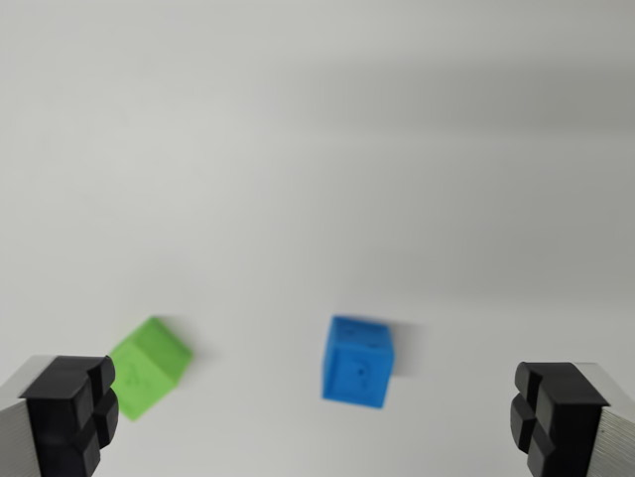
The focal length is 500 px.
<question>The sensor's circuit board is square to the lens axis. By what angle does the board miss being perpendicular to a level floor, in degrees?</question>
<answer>Roughly 74 degrees</answer>
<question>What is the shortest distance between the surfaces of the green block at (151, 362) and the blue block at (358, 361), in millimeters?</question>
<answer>Roughly 122 mm</answer>
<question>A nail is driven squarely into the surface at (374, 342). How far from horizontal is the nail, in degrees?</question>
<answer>Roughly 0 degrees</answer>
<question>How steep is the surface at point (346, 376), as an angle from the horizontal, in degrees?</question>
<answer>Roughly 3 degrees</answer>
